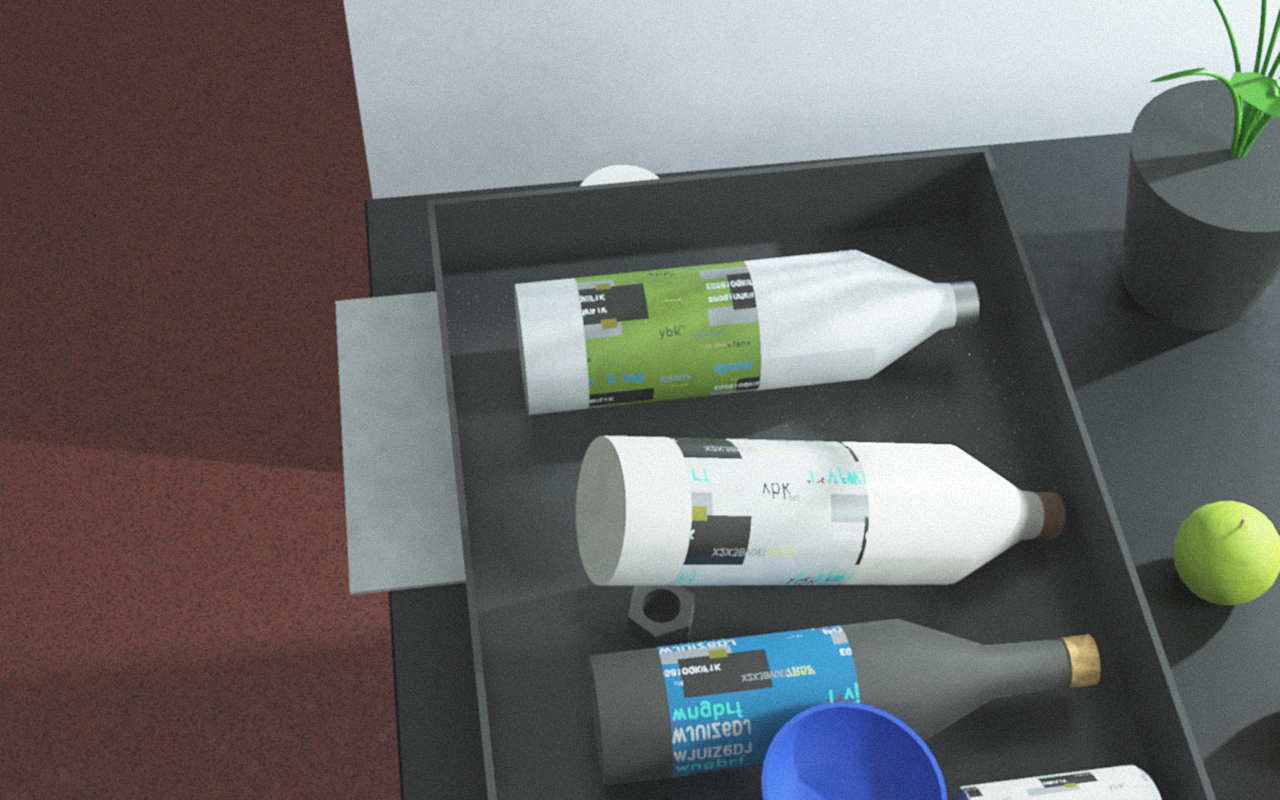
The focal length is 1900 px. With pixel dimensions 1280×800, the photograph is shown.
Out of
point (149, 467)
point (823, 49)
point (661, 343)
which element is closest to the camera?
point (661, 343)

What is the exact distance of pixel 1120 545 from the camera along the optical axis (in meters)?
1.155

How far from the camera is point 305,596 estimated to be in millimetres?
2107

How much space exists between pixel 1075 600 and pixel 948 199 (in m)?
0.329

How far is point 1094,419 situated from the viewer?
1.306 m

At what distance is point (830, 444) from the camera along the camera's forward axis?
1.161 m

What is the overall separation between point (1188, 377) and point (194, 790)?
1138 mm

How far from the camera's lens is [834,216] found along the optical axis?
4.547 ft

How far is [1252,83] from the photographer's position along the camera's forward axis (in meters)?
1.196

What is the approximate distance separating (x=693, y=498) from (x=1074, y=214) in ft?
1.571

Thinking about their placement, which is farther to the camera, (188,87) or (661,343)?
(188,87)

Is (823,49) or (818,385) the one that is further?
(823,49)

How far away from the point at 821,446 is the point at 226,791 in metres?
1.044

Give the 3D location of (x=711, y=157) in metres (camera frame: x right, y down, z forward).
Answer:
(0.069, -0.234, 1.835)

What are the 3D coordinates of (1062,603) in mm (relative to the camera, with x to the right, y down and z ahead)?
(270, 130, 1214)

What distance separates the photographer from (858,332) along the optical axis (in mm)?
1255

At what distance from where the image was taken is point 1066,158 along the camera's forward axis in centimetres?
145.4
